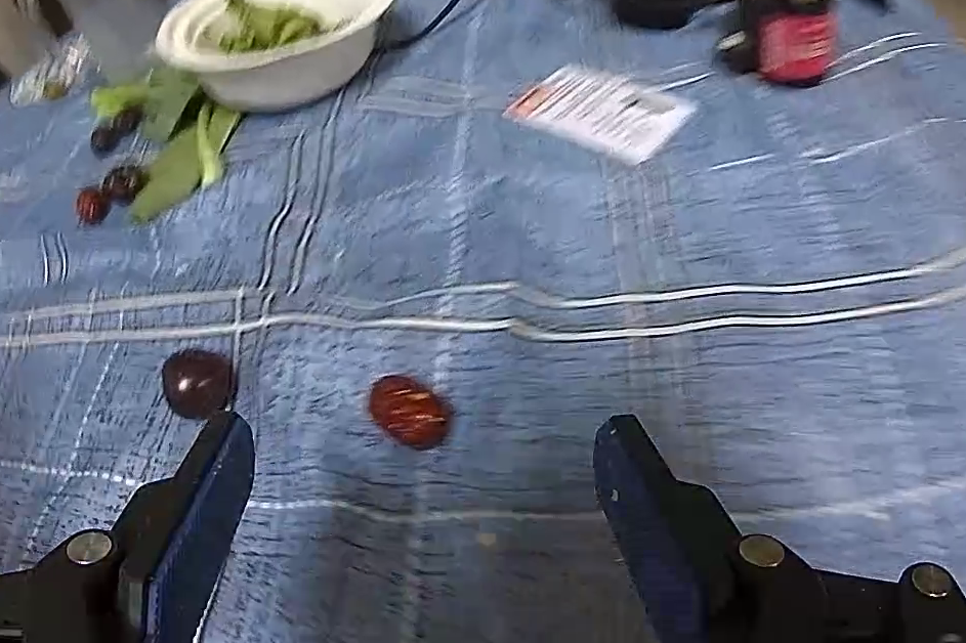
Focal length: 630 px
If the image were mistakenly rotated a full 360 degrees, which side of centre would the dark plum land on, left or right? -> left
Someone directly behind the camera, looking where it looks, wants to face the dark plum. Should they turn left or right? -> left
